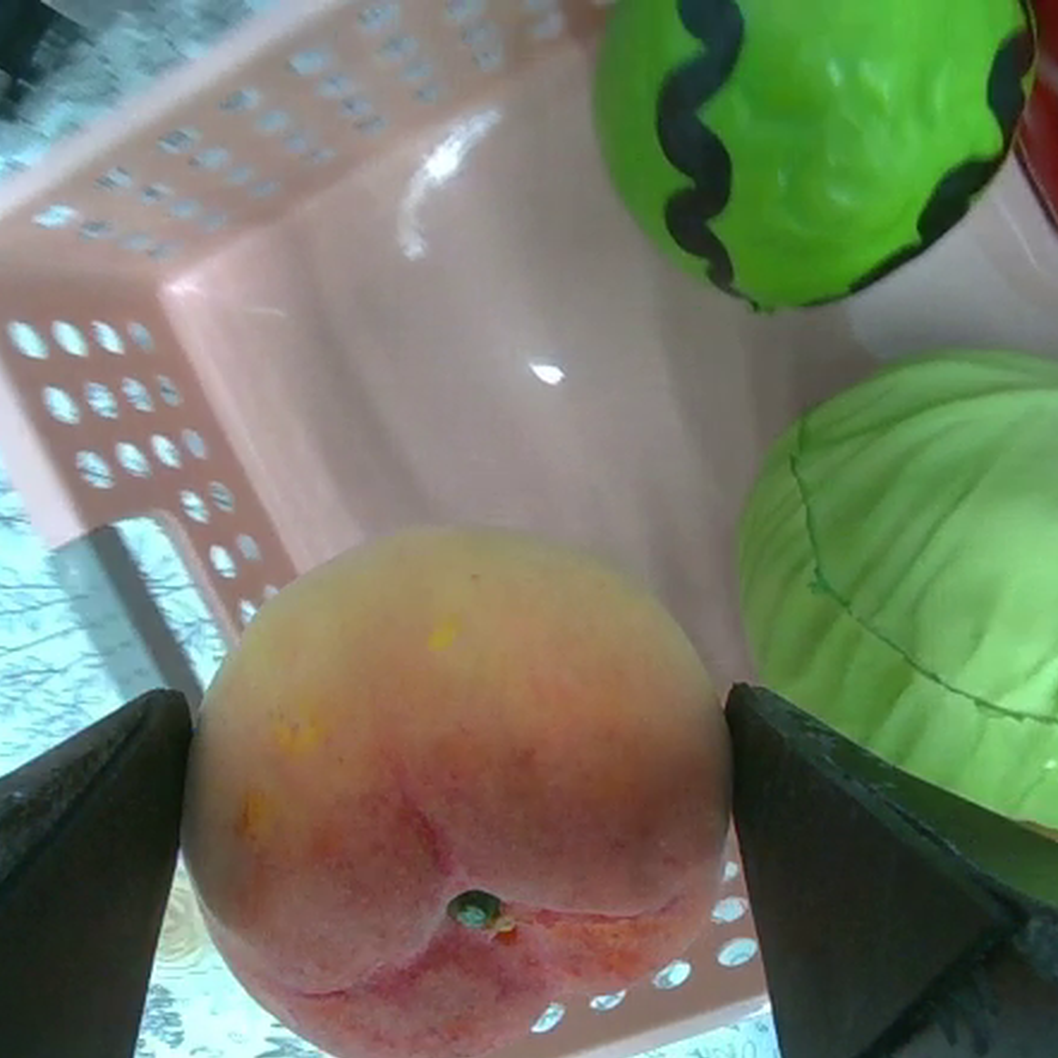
The green fruit at (800, 118) lands on which side, left or right, if the image is flipped top-to-bottom?
right
If the camera fired its flash, would the peach catch more of that light than the green fruit at (800, 118)?
yes
Suppose a lens blur is added that grows stronger with distance from the camera. Which of the green fruit at (800, 118) or the peach would be more blurred?
the green fruit
If I exchange the positions of the green fruit at (800, 118) and the peach, which way does the green fruit at (800, 118) travel in this photo, left or right?
left
